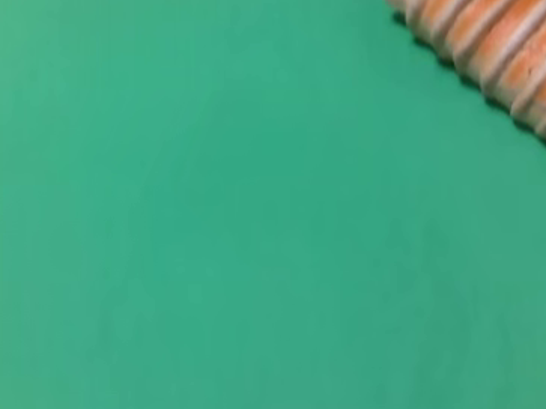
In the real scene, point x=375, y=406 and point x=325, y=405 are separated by two centimetres, point to point.
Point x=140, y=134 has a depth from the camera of forty-one centimetres.
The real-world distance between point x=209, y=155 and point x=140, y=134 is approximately three centimetres.
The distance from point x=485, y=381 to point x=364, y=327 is five centimetres.
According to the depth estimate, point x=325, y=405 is thirty-seven centimetres from the camera.
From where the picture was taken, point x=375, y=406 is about thirty-seven centimetres away.
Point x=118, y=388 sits thirty-six centimetres from the camera.
